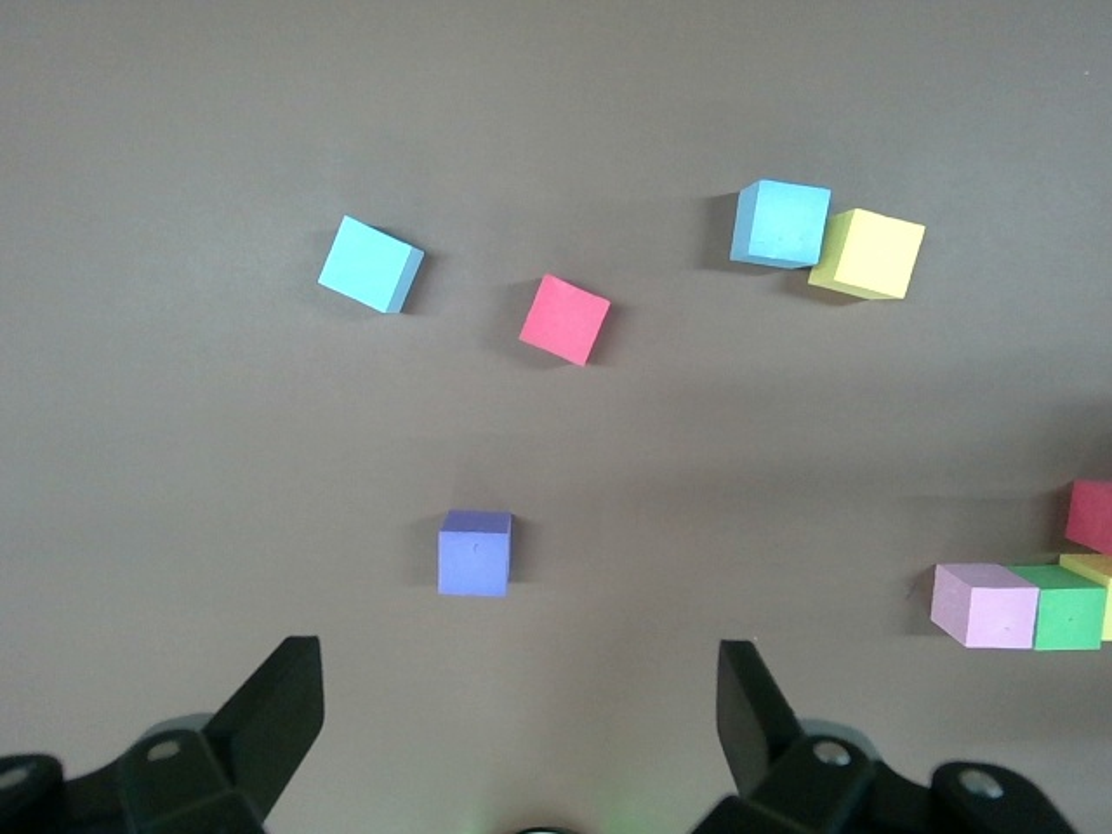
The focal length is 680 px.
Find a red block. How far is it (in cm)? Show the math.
Location: (565, 317)
Endpoints: (532, 306), (597, 333)
Span in pixels = sqrt((597 - 532)^2 + (333 - 306)^2) = 70 px
Physical span ≈ 5.7 cm
Distance from the camera = focal length * physical span / span in pixels = 680 * 5.7 / 70 = 55.4 cm
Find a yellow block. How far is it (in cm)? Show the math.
Location: (871, 251)
Endpoints: (823, 243), (912, 266)
Span in pixels = sqrt((912 - 823)^2 + (266 - 243)^2) = 92 px
Physical span ≈ 7.4 cm
Distance from the camera = focal length * physical span / span in pixels = 680 * 7.4 / 92 = 54.7 cm
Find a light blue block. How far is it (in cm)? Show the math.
Location: (369, 268)
Endpoints: (331, 248), (411, 285)
Span in pixels = sqrt((411 - 331)^2 + (285 - 248)^2) = 88 px
Physical span ≈ 7.1 cm
Distance from the camera = focal length * physical span / span in pixels = 680 * 7.1 / 88 = 54.9 cm
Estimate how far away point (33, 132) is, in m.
0.583
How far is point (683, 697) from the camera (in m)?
0.684
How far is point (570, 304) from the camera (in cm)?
55.6
